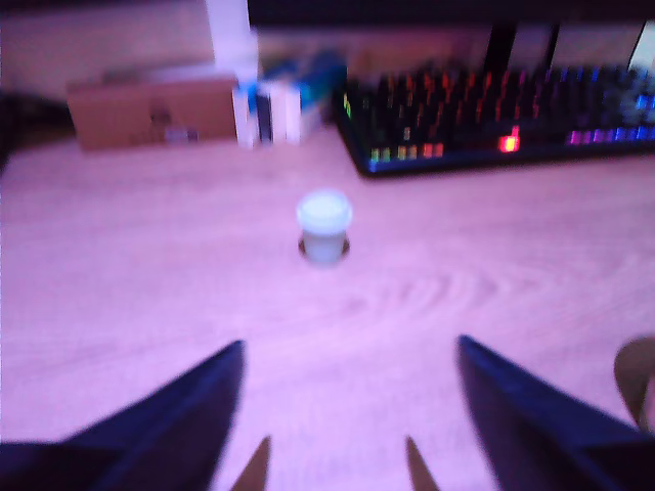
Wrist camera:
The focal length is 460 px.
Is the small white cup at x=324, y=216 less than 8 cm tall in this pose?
Yes.
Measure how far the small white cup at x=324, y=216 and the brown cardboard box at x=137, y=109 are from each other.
22.9 cm.
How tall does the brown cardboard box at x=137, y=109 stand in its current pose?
5.6 cm.
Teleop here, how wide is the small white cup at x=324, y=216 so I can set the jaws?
3.0 cm.
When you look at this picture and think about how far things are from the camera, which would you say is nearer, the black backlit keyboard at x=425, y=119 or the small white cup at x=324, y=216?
The small white cup.
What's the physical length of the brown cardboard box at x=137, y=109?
13.4 cm.
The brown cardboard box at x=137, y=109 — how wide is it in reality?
6.2 cm.
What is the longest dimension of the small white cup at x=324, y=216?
5.0 cm.
